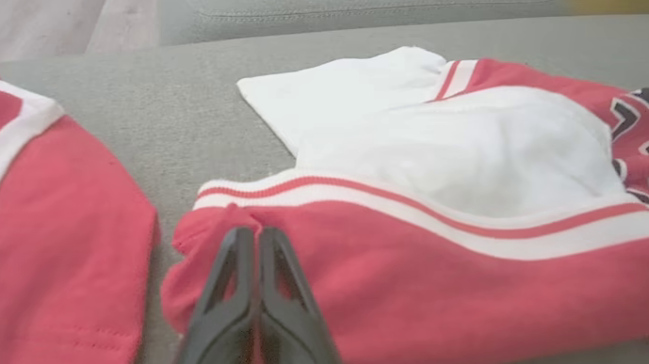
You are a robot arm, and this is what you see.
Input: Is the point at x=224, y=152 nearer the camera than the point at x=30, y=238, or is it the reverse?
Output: The point at x=30, y=238.
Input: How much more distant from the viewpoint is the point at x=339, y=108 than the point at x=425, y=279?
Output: Around 16.9 cm.
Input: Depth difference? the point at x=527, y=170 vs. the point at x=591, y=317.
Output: Around 2.9 cm.
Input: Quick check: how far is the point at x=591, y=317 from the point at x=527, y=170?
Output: Around 5.2 cm.
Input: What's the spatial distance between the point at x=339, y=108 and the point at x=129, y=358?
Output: Around 19.3 cm.
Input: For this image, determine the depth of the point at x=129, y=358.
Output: Around 13.7 cm.
